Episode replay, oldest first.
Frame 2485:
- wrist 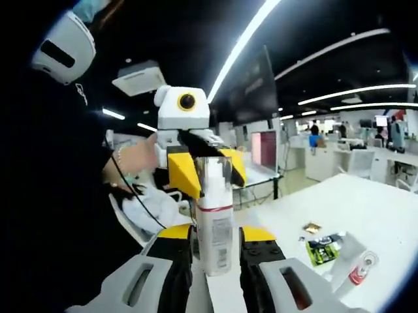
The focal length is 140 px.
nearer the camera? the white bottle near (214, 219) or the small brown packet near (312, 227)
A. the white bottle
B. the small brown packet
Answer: A
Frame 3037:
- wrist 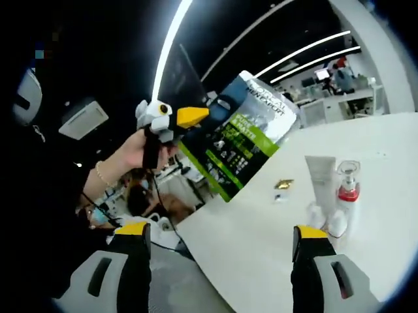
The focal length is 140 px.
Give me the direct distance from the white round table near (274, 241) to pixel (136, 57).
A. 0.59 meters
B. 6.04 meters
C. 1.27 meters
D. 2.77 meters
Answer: D
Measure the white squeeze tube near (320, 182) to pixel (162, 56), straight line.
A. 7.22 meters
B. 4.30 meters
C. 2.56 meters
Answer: C
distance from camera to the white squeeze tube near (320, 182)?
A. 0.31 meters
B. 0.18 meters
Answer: B
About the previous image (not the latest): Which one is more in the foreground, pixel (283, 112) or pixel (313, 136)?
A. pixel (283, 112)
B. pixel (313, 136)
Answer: B
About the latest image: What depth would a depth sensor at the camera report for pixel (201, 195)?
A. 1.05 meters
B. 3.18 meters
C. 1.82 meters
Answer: C
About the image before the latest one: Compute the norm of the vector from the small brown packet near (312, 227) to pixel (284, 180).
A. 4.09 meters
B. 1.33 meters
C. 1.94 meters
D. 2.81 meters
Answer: D
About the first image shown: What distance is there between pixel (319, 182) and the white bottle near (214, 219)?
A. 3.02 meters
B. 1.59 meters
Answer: A
